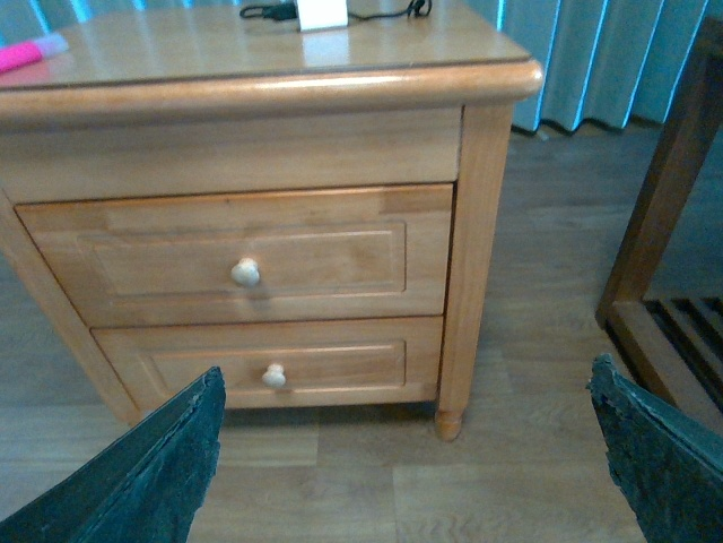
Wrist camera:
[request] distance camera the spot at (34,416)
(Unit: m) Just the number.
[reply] 0.691
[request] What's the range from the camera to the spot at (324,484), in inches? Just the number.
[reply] 23.2
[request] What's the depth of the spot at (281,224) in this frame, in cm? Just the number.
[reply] 38.8
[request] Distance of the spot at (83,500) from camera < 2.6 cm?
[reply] No.
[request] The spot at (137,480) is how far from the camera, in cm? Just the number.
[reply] 6.7
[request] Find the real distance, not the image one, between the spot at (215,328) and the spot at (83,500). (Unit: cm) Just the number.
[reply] 42.4
